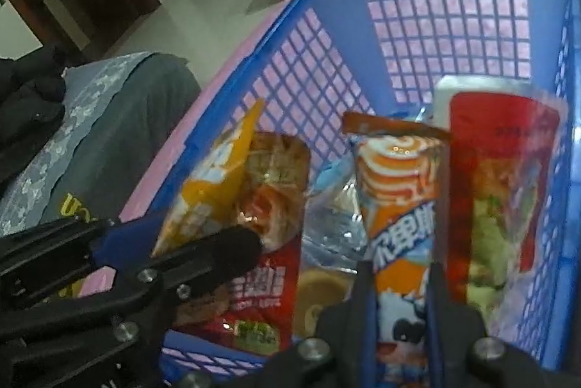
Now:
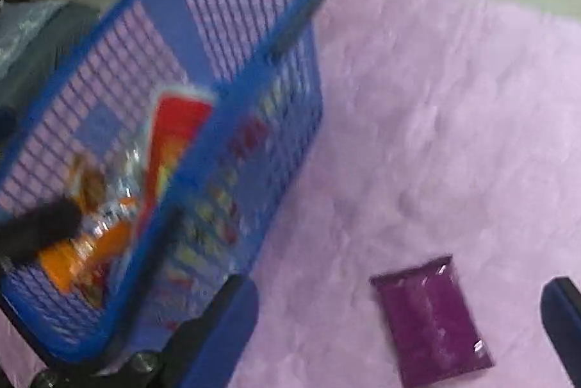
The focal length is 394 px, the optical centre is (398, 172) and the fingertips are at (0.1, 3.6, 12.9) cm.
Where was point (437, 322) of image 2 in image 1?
out of view
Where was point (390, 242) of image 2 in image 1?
out of view
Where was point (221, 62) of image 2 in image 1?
[409, 80]
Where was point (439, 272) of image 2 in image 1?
out of view
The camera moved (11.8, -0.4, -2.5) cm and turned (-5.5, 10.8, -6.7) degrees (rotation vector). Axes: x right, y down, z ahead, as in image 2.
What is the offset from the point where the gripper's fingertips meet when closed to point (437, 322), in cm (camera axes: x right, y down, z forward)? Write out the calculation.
Same point in image 1: out of view, so can't triangulate
Depth by eye ≈ 22.1 cm
Right of the camera ≈ 2.3 cm
Down from the camera ≈ 8.9 cm
Offset = (right, down, depth) − fingertips = (2.3, 8.9, 22.1) − (0.1, 3.6, 12.9) = (2.2, 5.3, 9.2) cm
Would closing now pinch that exact spot? no
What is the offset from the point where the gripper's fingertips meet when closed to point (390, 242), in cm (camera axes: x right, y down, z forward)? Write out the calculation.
Same point in image 1: out of view, so can't triangulate
Depth by eye ≈ 25.4 cm
Right of the camera = (x − centre x) × depth ÷ focal length = (390 − 398) × 25.4 ÷ 394 = -0.5 cm
Down from the camera = (y − centre y) × depth ÷ focal length = (242 − 172) × 25.4 ÷ 394 = 4.5 cm
Offset = (right, down, depth) − fingertips = (-0.5, 4.5, 25.4) − (0.1, 3.6, 12.9) = (-0.6, 0.9, 12.5) cm
Would closing now pinch that exact spot? no
